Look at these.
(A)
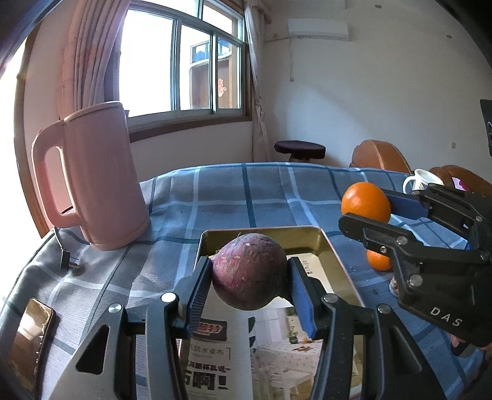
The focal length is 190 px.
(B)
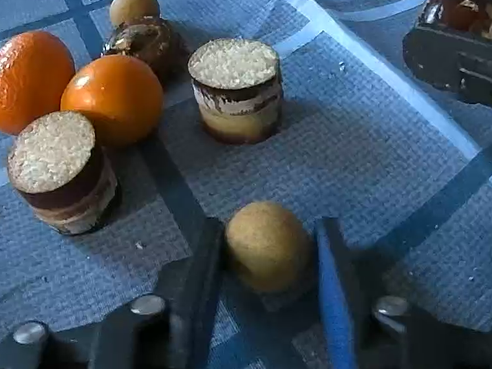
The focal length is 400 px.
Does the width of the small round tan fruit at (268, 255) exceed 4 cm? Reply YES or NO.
NO
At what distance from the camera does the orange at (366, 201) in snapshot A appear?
About 10.6 cm from the camera.
